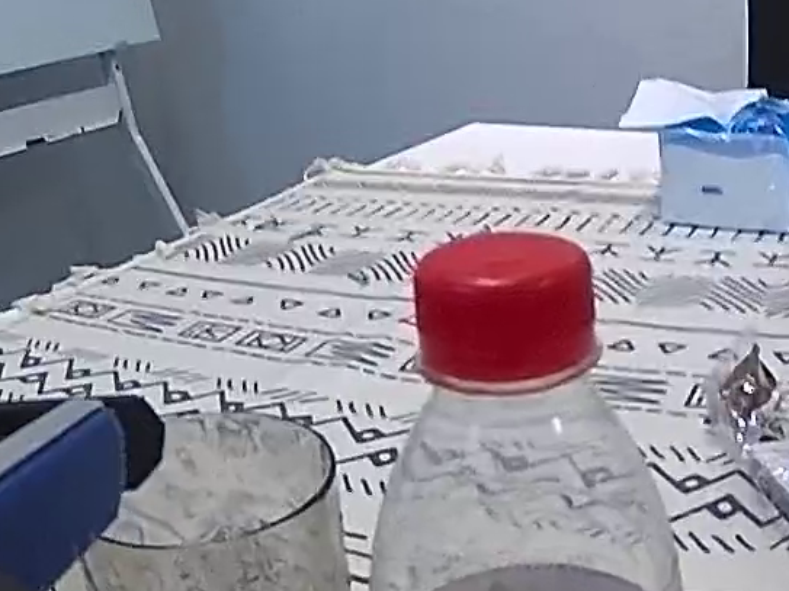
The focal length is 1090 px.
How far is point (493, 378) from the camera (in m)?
0.189
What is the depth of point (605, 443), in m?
0.197
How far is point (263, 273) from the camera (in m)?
0.760
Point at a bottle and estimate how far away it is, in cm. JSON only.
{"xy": [525, 580], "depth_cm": 18.8}
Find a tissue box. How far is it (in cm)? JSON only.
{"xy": [759, 167], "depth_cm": 74.8}
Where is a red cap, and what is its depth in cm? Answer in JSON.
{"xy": [500, 298], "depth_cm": 18.6}
